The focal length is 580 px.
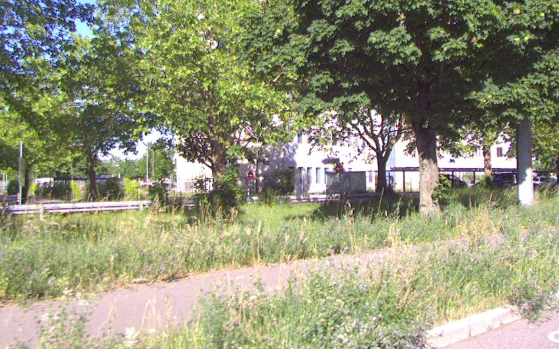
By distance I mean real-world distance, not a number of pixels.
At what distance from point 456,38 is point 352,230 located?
13.8 feet

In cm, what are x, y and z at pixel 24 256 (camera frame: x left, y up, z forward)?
(315, -97, 700)

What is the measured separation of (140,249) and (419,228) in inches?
270

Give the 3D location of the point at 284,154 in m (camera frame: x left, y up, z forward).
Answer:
(-0.50, 2.10, 62.45)

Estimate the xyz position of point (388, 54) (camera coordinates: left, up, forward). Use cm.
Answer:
(-220, 236, 1180)

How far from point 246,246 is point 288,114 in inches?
590

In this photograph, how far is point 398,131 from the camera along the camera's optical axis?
3399 cm

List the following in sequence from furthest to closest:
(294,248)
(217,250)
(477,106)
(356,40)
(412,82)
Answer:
(412,82)
(477,106)
(356,40)
(294,248)
(217,250)

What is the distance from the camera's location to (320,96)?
45.6 ft

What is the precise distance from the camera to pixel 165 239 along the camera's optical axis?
8.41 m

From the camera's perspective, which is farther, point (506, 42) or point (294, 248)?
point (506, 42)

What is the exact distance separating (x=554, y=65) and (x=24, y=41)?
636 inches

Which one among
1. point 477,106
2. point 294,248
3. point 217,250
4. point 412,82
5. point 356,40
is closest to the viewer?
point 217,250

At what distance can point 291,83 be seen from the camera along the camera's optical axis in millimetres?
29379

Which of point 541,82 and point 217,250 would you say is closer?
point 217,250

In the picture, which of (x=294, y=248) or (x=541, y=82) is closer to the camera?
(x=294, y=248)

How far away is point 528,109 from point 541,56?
1112 millimetres

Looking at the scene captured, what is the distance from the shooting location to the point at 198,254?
859cm

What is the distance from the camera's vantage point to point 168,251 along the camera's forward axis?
27.4 feet

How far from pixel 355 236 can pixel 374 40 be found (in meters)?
3.85

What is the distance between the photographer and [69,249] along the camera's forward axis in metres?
7.32

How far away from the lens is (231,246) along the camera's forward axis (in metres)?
9.10

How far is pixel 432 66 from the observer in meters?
15.6
